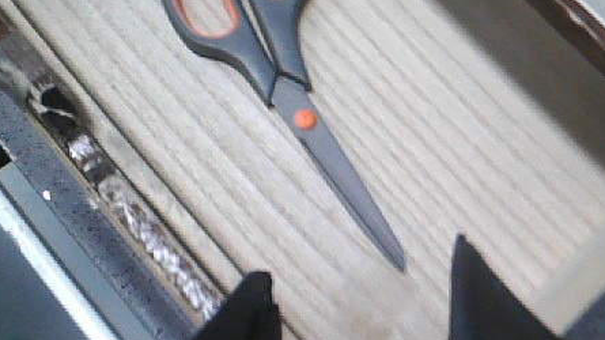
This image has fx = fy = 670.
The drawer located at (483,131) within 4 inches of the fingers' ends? no
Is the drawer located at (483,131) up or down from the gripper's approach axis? down
